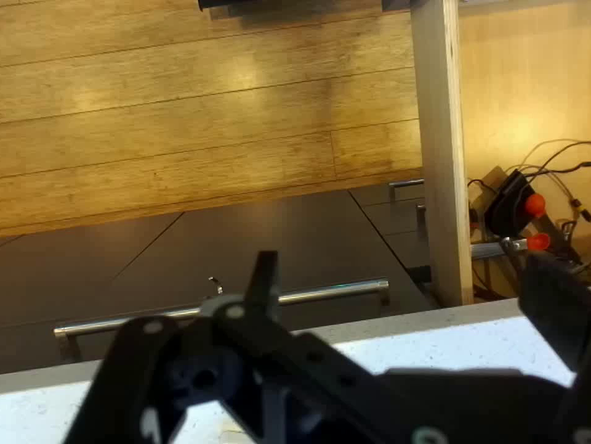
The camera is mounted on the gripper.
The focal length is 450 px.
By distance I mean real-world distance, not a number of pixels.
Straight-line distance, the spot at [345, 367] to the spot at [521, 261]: 50 cm.
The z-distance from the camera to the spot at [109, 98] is 121 cm.
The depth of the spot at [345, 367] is 9 cm.
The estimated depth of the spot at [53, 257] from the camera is 91 cm.
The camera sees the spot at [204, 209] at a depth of 127 cm.
